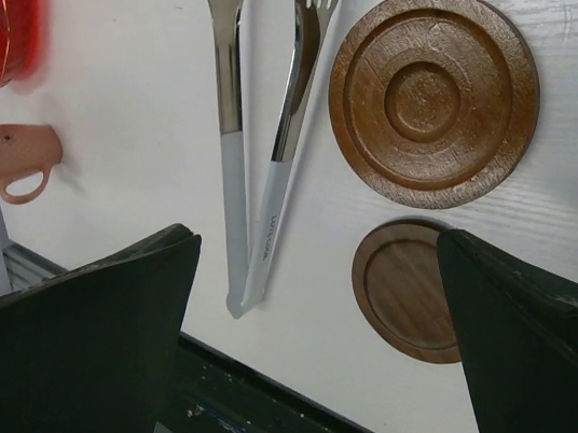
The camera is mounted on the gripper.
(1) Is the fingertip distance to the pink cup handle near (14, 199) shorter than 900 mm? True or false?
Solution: true
